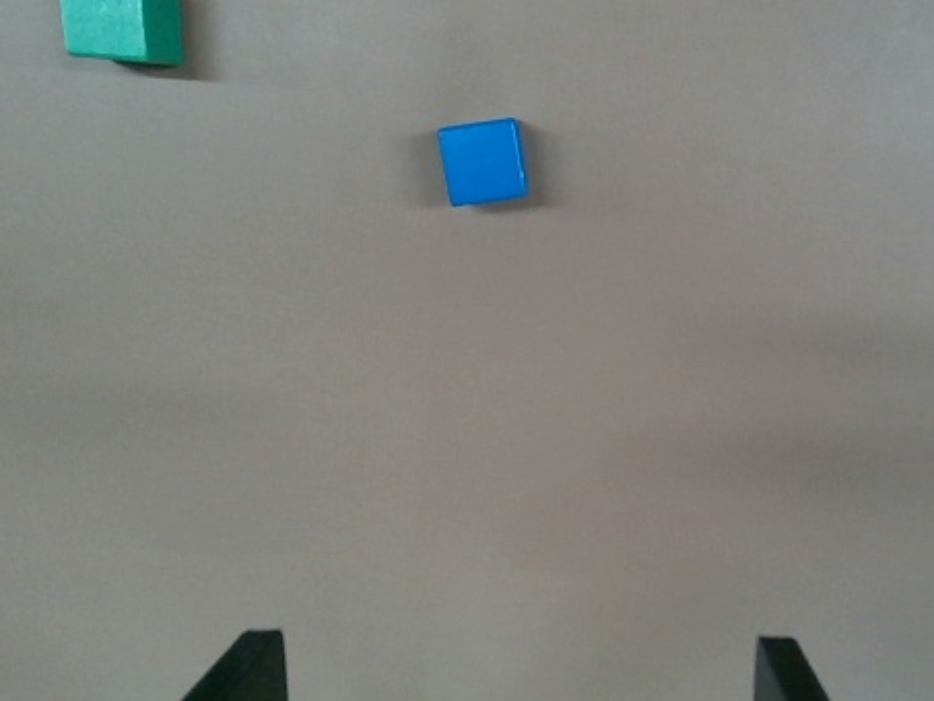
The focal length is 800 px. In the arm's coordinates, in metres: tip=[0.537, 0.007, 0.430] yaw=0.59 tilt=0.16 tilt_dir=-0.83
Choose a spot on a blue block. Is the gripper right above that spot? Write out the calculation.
Blue block: at (479, 153)
Going straight down, the gripper lands at: (546, 287)
Error right in the image ~ -0.039 m
Error up in the image ~ 0.096 m
Image right, in the arm's axes = (cos(yaw), sin(yaw)) = (cos(0.59), sin(0.59)) = (0.831, 0.556)
Image up, in the arm's axes = (-sin(yaw), cos(yaw)) = (-0.556, 0.831)
Move = error right * image right + error up * image up = -0.039 * (0.831, 0.556) + 0.096 * (-0.556, 0.831) = (-0.086, 0.058) m
Goal = tip + move = (0.537, 0.007) + (-0.086, 0.058) = (0.451, 0.065) m
Length of the move = sqrt((-0.086)**2 + 0.058**2) = 0.104 m
Lined up (within 0.02 m)? 0.104 >= 0.02, so no
